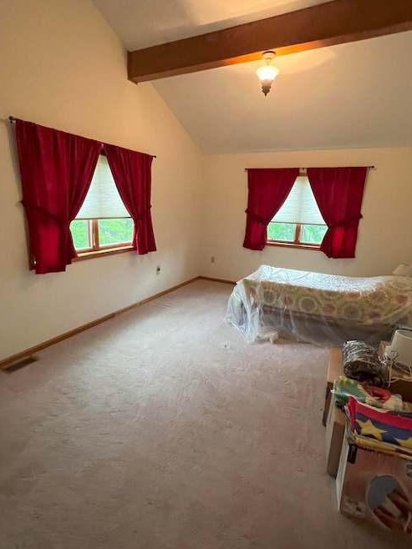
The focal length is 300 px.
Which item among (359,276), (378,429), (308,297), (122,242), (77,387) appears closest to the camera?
(378,429)

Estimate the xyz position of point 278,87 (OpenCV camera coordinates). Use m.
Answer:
(0.84, -2.17, 3.40)

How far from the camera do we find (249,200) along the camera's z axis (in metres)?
4.93

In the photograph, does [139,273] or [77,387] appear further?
[139,273]

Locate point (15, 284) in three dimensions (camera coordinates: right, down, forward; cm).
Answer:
(-162, 8, 252)

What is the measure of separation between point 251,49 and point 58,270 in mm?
2640

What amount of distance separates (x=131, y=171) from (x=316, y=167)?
2725 millimetres

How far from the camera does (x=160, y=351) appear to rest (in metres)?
2.90

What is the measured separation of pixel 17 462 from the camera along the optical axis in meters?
1.62

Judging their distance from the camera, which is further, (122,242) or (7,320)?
(122,242)

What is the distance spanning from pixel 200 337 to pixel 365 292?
1755 mm

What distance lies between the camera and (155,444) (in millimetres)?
1800

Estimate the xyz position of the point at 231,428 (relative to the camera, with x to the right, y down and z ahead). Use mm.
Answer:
(162, 1001, 1960)

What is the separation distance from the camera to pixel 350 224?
4354mm

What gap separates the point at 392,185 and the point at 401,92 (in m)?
1.30

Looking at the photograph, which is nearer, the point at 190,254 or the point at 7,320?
the point at 7,320

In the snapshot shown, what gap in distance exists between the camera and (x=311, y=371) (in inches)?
105

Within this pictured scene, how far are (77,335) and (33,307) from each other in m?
0.59

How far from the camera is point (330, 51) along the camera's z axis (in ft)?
9.30

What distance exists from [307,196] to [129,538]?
14.8ft

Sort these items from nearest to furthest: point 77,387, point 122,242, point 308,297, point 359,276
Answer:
point 77,387, point 308,297, point 122,242, point 359,276

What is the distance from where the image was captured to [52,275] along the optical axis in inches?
111

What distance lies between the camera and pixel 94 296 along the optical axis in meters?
3.34
